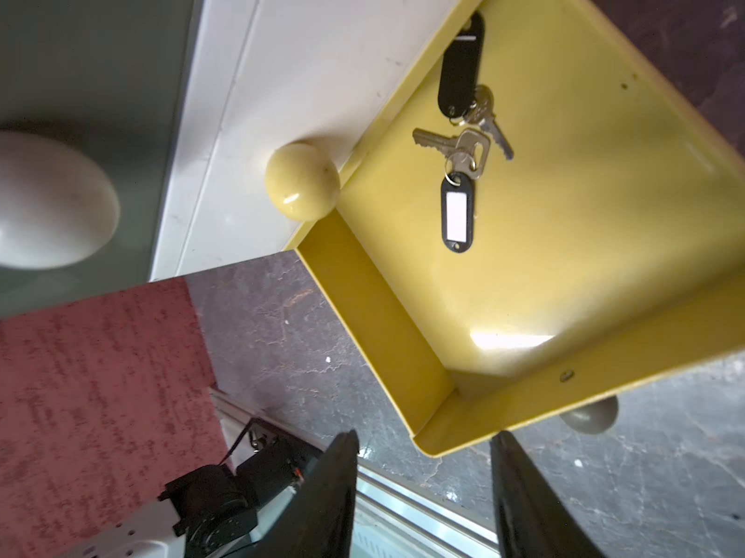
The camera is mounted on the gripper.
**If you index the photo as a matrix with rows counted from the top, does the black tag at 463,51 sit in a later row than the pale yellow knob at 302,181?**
No

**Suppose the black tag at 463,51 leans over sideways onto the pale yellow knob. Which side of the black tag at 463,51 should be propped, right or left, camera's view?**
Left

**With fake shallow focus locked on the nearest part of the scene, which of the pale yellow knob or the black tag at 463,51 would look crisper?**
The pale yellow knob

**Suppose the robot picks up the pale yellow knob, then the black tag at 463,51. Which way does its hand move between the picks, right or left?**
Right

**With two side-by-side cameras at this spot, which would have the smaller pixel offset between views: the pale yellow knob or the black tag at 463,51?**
The black tag

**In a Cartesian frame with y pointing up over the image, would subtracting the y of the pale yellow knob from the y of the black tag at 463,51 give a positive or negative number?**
Positive

